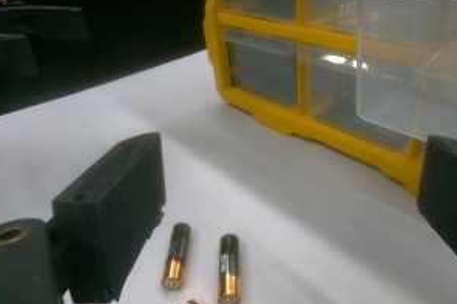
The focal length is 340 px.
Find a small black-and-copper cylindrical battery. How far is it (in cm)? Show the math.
Pixel: (178, 252)
Edges: (170, 289), (184, 224)
Apparent span = sqrt((184 - 170)**2 + (289 - 224)**2) = 66 px
True span ~ 4.7 cm
Distance = focal length * true span / apparent span = 340 * 4.7 / 66 = 24.2 cm
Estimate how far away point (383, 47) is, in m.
0.140
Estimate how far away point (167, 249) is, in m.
0.250
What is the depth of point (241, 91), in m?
0.422
